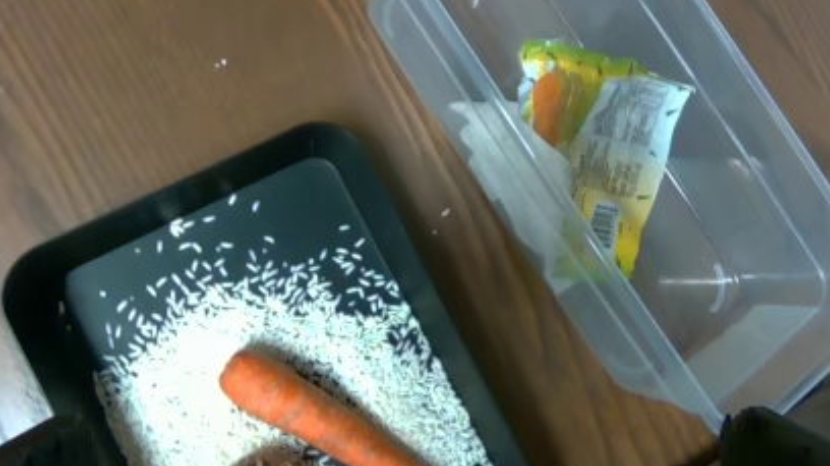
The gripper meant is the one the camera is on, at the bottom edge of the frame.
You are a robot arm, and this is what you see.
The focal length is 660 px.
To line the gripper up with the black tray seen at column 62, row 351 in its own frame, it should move 18 centimeters left and 14 centimeters down.
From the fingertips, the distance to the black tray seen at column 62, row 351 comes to 30 centimeters.
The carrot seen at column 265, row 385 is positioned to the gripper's left.
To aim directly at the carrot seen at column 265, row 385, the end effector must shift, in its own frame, down.
